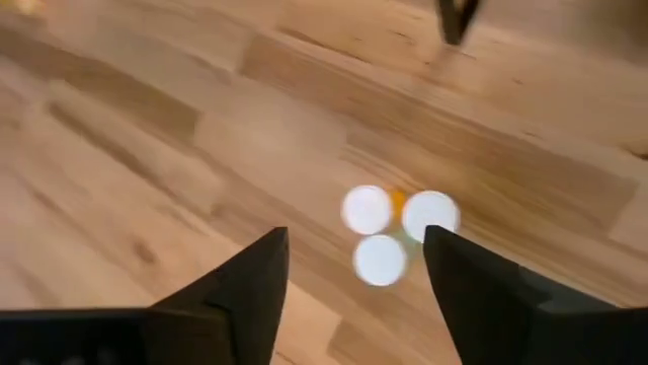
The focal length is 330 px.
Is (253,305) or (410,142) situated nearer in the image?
(253,305)

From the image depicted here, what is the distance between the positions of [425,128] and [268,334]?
0.584ft

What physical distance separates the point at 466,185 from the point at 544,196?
44mm

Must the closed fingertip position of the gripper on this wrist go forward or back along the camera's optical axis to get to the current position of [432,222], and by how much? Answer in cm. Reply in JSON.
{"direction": "forward", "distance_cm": 5.2}

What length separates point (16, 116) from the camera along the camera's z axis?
1.341ft

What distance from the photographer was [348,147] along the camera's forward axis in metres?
0.242

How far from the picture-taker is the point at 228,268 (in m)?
0.074

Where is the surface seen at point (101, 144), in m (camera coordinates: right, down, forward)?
(-0.244, -0.040, 0.347)

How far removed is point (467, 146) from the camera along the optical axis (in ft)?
0.697

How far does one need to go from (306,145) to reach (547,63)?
0.166 m

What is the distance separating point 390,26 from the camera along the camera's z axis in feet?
0.760

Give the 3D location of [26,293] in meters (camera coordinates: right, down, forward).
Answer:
(-0.369, 0.135, 0.396)

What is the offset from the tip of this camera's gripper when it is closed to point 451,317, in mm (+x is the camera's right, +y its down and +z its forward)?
(22, 18, -21)

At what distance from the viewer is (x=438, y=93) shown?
0.219 m

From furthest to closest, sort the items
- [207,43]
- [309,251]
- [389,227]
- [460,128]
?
[207,43] → [309,251] → [460,128] → [389,227]

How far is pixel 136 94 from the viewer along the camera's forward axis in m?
0.328

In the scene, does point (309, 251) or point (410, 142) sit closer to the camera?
point (410, 142)

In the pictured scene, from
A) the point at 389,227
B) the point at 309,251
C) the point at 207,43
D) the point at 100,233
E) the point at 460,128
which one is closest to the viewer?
the point at 389,227

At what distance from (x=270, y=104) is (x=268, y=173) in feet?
0.184

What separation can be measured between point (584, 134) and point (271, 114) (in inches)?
8.35

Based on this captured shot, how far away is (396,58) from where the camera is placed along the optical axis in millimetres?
230

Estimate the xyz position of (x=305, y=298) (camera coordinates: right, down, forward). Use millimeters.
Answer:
(-20, 90, 254)

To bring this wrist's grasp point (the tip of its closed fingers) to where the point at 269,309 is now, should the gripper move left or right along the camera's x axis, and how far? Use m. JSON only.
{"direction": "left", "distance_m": 0.026}

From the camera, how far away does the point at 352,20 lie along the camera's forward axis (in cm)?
24.2

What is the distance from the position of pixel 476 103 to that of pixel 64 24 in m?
0.453

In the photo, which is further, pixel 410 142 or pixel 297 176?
pixel 297 176

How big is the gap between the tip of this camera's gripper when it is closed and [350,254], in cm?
13.6
